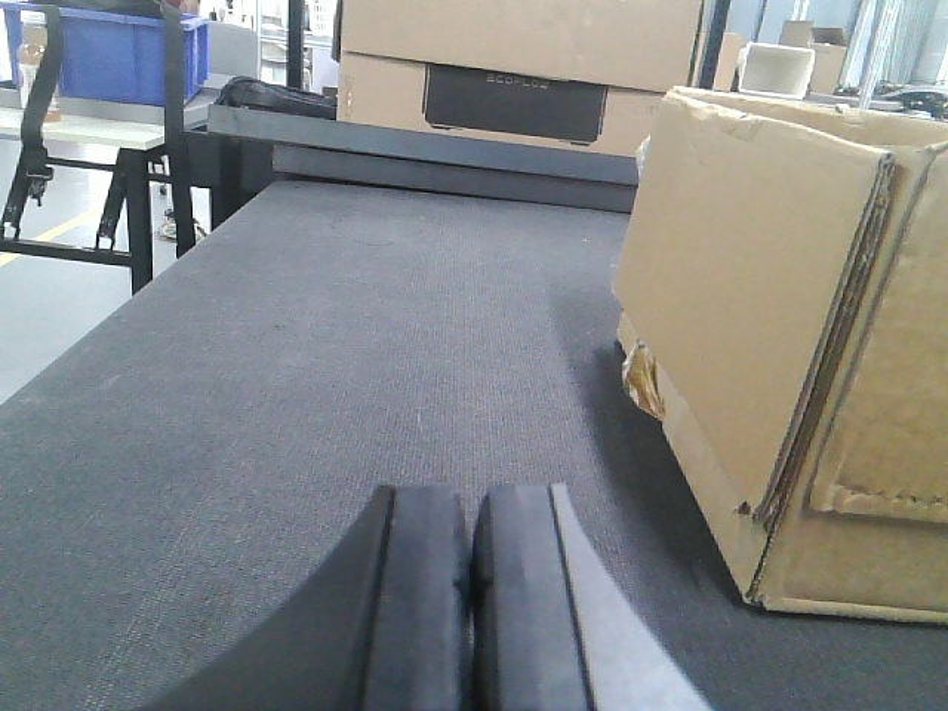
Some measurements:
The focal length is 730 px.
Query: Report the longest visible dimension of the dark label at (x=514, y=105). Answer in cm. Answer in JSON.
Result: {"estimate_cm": 23.7}
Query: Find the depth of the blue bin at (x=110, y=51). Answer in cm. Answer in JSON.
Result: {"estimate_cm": 131.4}
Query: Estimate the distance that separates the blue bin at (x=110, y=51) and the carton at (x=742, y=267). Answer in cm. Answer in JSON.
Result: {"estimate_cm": 130.8}
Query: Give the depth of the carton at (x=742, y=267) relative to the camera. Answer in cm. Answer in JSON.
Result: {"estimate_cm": 34.6}
